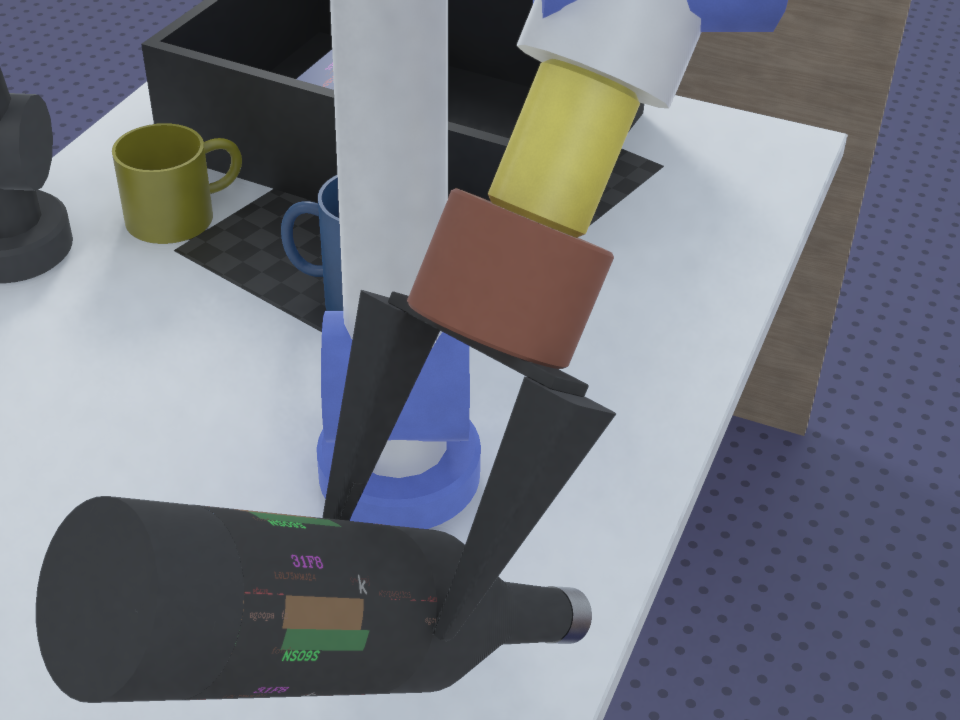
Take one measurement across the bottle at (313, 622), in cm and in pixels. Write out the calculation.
True span: about 7.3 cm
Opposite edges: (313, 517), (313, 695)
Apparent span = 695 - 517 = 178 px
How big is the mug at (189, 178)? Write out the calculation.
True span: about 11.7 cm
Opposite edges: (119, 191), (240, 169)
Apparent span = sqrt((240 - 119)^2 + (191 - 169)^2) = 123 px
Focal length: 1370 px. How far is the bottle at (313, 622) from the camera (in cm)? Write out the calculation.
Depth = focal length * true span / apparent span = 1370 * 7.3 / 178 = 56.2 cm
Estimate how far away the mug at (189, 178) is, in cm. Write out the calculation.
Depth = focal length * true span / apparent span = 1370 * 11.7 / 123 = 130.3 cm
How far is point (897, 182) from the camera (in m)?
2.572
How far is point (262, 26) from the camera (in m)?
1.442
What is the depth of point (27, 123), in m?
1.139
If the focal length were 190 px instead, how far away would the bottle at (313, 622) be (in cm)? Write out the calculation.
Depth = focal length * true span / apparent span = 190 * 7.3 / 178 = 7.8 cm
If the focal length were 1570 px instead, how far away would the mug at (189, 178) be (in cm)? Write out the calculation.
Depth = focal length * true span / apparent span = 1570 * 11.7 / 123 = 149.3 cm
